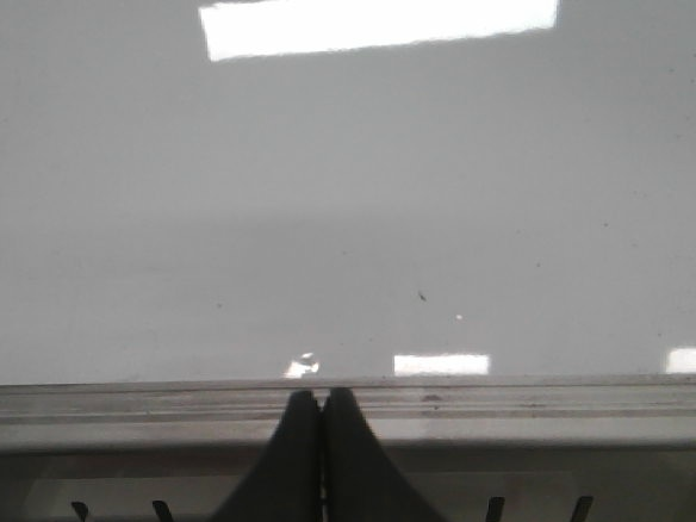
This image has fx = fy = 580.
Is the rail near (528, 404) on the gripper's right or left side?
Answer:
right
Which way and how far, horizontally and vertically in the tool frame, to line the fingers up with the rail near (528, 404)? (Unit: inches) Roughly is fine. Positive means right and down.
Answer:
[2, 1]
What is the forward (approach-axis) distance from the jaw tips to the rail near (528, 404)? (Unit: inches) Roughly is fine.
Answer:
2
